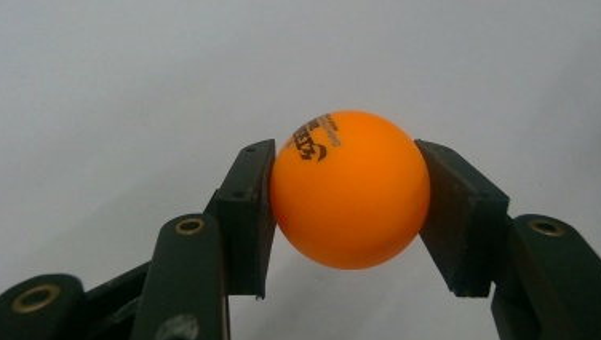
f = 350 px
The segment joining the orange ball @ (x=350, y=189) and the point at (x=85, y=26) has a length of 20.4 cm.
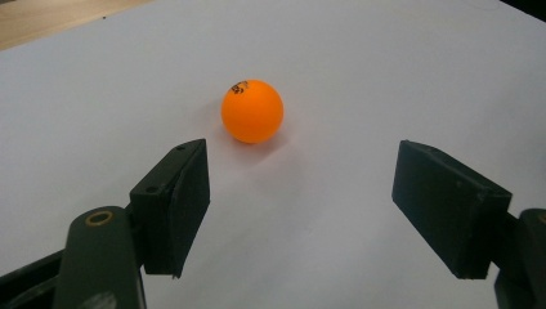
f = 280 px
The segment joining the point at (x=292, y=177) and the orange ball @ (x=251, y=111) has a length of 5.0 cm.
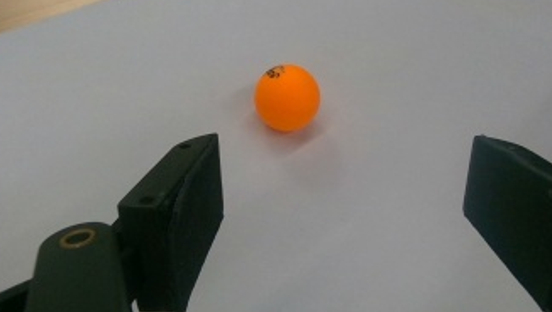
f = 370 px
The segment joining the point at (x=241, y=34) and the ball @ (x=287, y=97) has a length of 10.2 cm.
